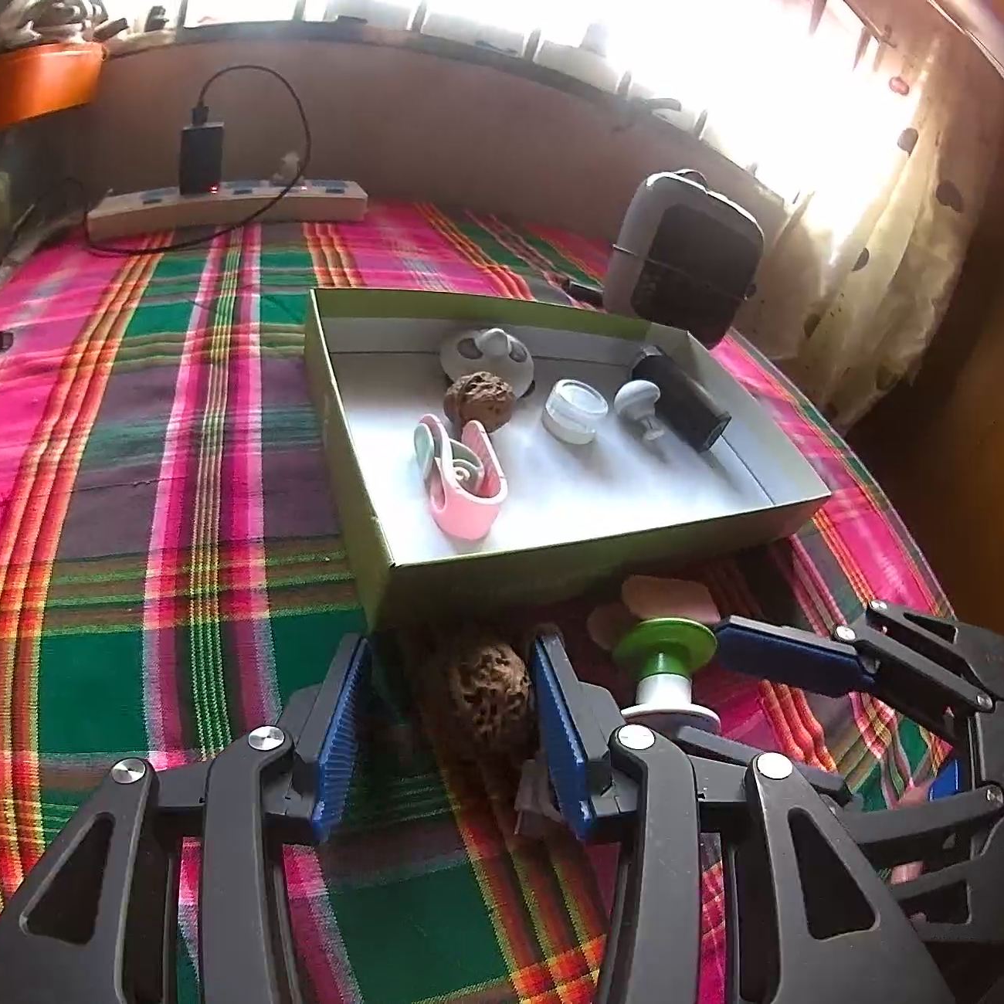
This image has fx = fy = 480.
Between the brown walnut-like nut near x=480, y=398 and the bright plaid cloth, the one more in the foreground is the bright plaid cloth.
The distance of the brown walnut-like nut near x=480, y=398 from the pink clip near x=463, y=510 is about 0.05 m.
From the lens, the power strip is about 0.26 m away.
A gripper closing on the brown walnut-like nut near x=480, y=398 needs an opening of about 0.03 m.
